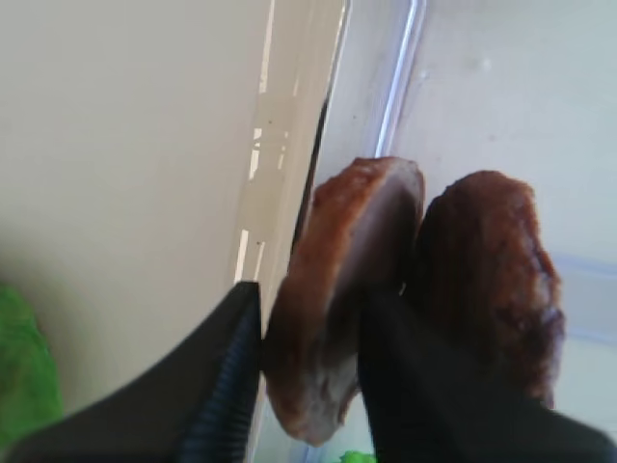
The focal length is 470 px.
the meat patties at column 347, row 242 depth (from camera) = 11 centimeters
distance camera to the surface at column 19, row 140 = 18 centimeters
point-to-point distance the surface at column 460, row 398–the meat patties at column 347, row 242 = 5 centimeters
